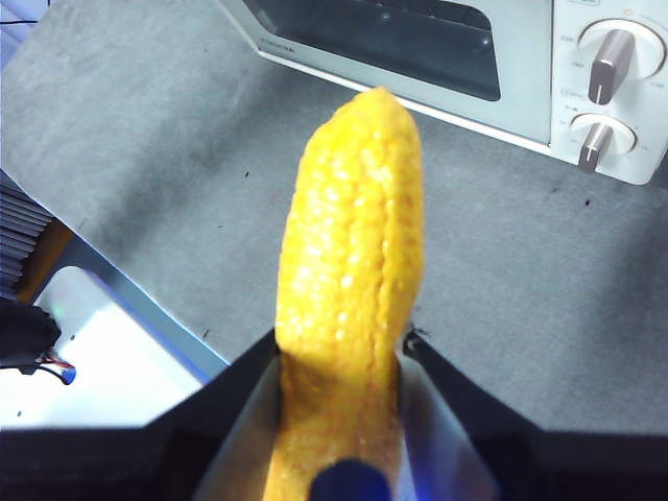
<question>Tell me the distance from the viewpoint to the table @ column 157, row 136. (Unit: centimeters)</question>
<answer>The depth of the table @ column 157, row 136 is 53.9 centimeters.</answer>
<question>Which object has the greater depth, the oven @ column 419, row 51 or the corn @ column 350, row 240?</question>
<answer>Comparing the corn @ column 350, row 240 and the oven @ column 419, row 51, the more distant object is the oven.</answer>
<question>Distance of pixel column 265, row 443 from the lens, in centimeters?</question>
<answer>Measured from the camera, pixel column 265, row 443 is 10.5 centimeters away.</answer>
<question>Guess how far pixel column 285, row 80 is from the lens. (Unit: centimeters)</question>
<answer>Looking through the camera, pixel column 285, row 80 is about 49.4 centimeters away.</answer>
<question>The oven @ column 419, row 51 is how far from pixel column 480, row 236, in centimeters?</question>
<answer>A string stretched from pixel column 480, row 236 to the oven @ column 419, row 51 would measure 14.5 centimeters.</answer>
